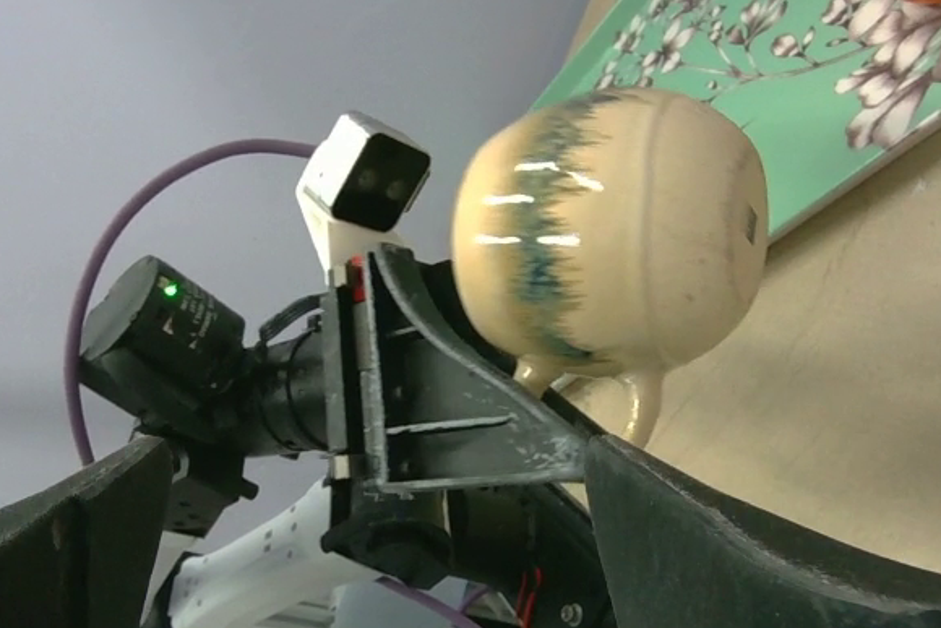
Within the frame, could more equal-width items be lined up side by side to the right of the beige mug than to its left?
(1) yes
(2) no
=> (2) no
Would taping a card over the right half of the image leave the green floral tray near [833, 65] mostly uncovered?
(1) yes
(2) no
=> (2) no
